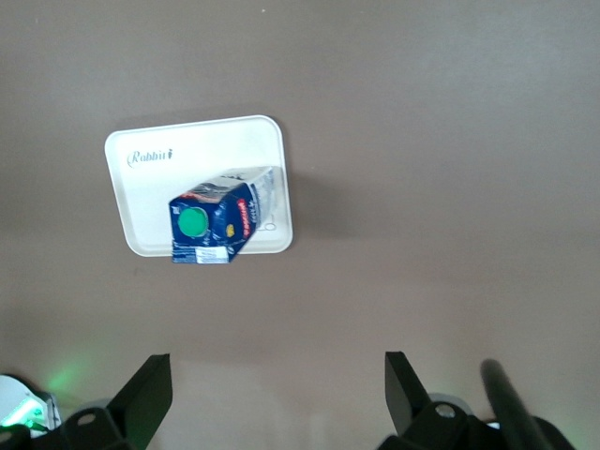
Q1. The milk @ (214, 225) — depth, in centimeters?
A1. The milk @ (214, 225) sits about 39.1 centimeters away.

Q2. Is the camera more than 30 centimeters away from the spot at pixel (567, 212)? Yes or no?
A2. Yes

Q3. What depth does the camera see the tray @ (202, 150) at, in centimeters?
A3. It's roughly 57.6 centimeters from the lens.

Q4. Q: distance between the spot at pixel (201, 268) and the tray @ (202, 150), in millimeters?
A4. About 208 millimeters.

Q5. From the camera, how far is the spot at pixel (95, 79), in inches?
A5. 22.8 inches.

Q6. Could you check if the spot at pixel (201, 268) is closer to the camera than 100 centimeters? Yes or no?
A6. Yes

